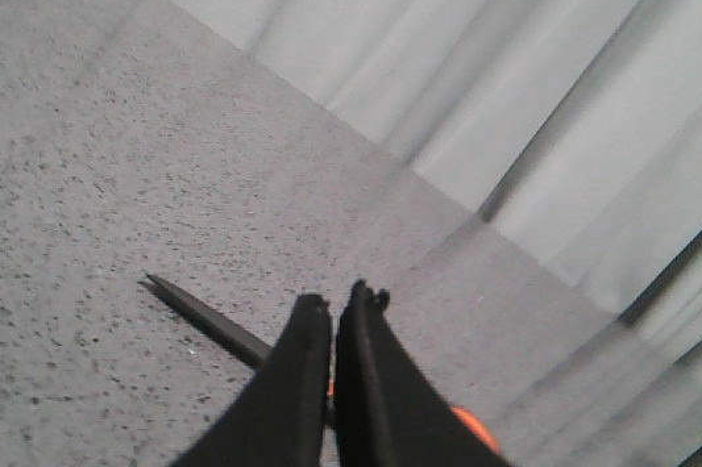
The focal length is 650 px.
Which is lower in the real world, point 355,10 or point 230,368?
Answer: point 230,368
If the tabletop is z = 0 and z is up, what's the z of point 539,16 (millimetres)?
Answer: 194
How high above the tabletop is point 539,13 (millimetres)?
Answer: 196
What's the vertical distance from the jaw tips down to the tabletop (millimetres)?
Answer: 95
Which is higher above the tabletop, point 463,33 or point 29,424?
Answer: point 463,33
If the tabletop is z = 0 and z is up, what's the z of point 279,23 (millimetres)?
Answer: 43
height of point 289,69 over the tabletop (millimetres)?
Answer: 15
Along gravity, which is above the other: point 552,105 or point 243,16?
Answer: point 552,105
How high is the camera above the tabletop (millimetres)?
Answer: 152
